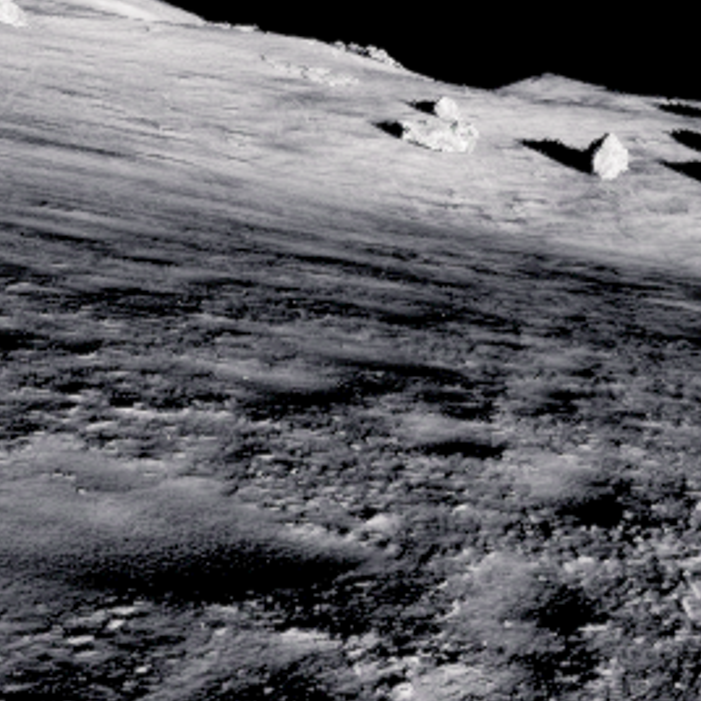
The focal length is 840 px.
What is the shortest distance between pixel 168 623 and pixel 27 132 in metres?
25.5

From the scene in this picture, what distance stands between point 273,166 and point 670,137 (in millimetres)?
30058

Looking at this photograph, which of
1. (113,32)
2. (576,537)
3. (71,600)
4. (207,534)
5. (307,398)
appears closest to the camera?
(71,600)

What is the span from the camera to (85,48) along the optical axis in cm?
4505

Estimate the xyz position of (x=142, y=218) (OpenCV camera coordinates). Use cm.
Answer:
(-308, -200, 1391)

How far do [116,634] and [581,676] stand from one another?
164 centimetres

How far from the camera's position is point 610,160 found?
137 feet

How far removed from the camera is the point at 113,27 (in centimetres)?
5277

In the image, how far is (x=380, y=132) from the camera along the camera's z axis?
42.1 meters

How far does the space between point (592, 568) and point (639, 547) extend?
1.64 ft

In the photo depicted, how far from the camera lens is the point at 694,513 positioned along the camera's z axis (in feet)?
16.0

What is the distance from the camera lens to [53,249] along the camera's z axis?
31.6ft

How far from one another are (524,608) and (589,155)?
41910 mm

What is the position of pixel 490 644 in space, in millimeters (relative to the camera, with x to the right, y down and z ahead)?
(544, 1131, 3096)

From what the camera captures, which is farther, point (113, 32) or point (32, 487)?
point (113, 32)

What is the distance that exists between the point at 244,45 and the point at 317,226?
4087cm

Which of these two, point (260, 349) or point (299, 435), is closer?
point (299, 435)

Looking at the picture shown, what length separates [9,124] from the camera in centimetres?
2670

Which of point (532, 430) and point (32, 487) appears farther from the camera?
point (532, 430)

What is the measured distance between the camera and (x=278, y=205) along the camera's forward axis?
73.9 ft

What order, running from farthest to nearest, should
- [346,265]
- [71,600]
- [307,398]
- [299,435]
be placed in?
1. [346,265]
2. [307,398]
3. [299,435]
4. [71,600]

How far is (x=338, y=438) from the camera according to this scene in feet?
16.9

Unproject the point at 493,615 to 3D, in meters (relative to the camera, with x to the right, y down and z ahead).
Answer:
(0.59, 1.09, 3.31)
